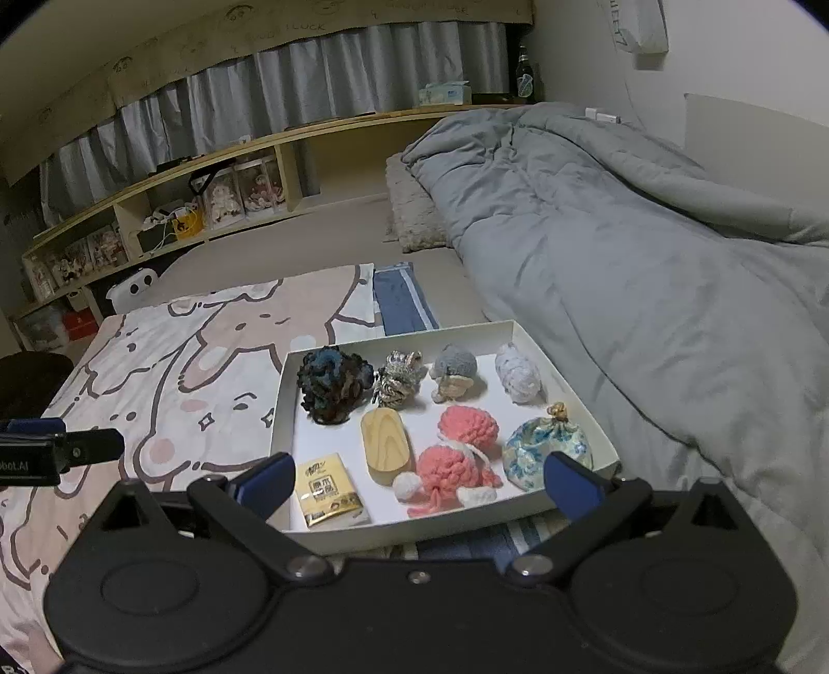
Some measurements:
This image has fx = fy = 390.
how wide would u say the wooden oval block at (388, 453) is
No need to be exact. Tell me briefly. About 43mm across.
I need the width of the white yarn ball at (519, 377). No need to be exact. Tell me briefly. 45mm wide.
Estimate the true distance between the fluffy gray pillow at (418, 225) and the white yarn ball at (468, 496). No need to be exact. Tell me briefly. Somewhere around 735mm.
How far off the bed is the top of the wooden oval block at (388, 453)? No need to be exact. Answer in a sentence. It reaches 29mm.
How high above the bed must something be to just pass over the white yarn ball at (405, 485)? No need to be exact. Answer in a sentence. It reaches 34mm.
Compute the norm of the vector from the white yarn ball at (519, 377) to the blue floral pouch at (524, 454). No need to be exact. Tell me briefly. Roughly 112mm.
